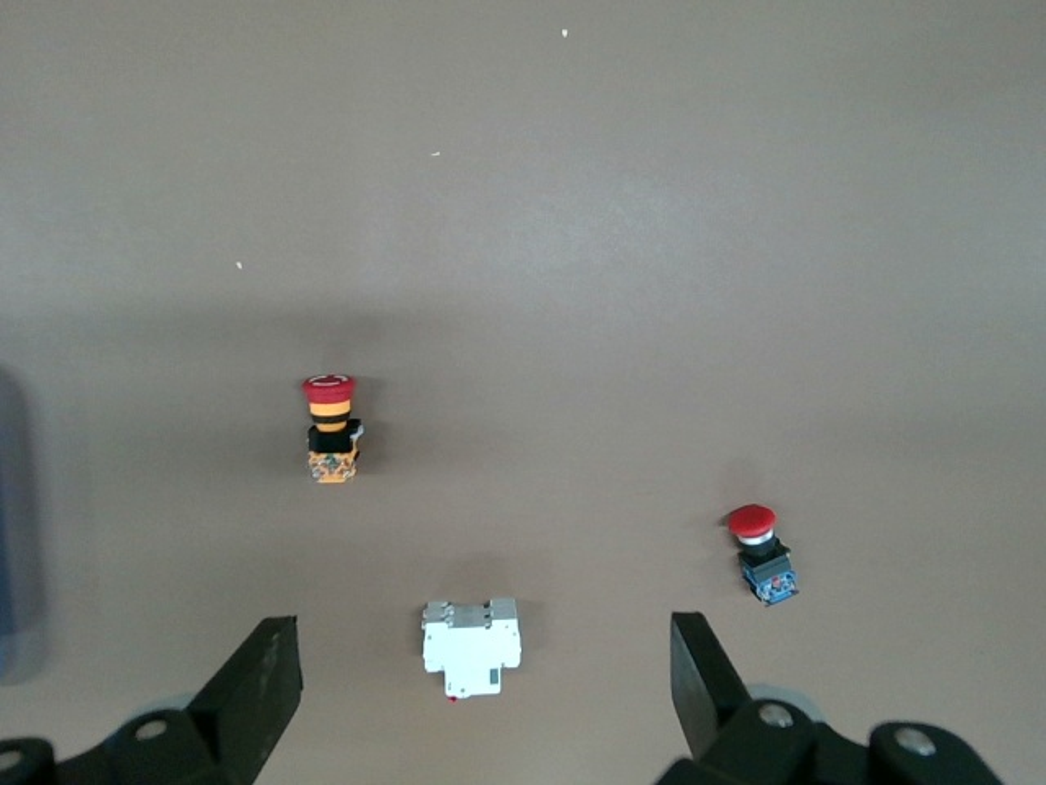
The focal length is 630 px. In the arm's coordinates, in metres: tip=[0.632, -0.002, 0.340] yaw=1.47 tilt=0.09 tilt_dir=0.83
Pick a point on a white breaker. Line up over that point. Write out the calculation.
White breaker: at (474, 641)
Going straight down, the gripper lands at: (477, 398)
Error right in the image ≈ -0.007 m
Error up in the image ≈ -0.192 m
Image right, in the arm's axes = (cos(yaw), sin(yaw)) = (cos(1.47), sin(1.47)) = (0.101, 0.995)
Image up, in the arm's axes = (-sin(yaw), cos(yaw)) = (-0.995, 0.101)
Move = error right * image right + error up * image up = -0.007 * (0.101, 0.995) + (-0.192) * (-0.995, 0.101) = (0.190, -0.026) m
Target = tip + move = (0.632, -0.002) + (0.190, -0.026) = (0.822, -0.028) m
Length of the move = sqrt(0.190^2 + (-0.026)^2) = 0.192 m
Lined up before the move (within 0.02 m)? 0.192 >= 0.02, so no
